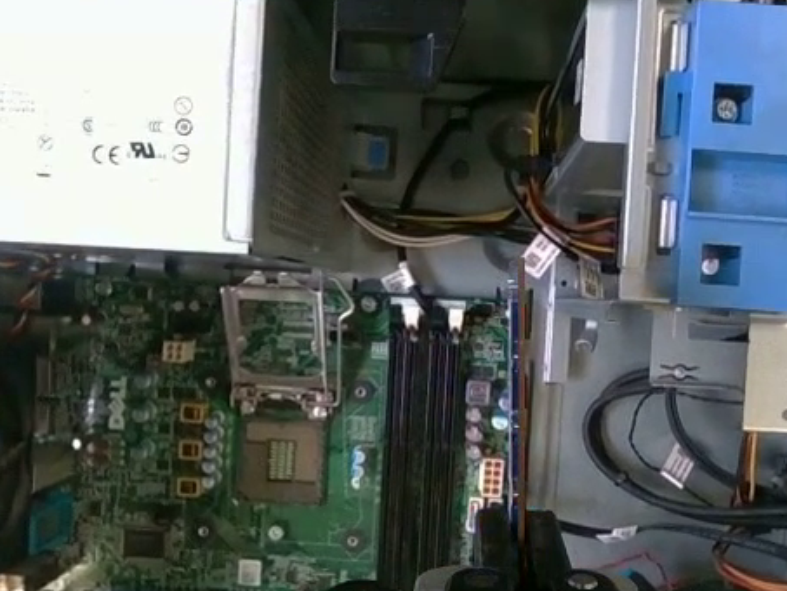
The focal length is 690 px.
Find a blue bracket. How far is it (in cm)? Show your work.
Location: (744, 127)
Endpoints: (733, 307), (754, 4)
Apparent span = sqrt((754 - 733)^2 + (307 - 4)^2) = 304 px
Real span ≈ 8.1 cm
Depth = focal length * real span / apparent span = 690 * 8.1 / 304 = 18.4 cm
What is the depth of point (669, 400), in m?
0.327
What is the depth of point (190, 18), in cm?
19.4
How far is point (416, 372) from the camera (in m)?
0.334
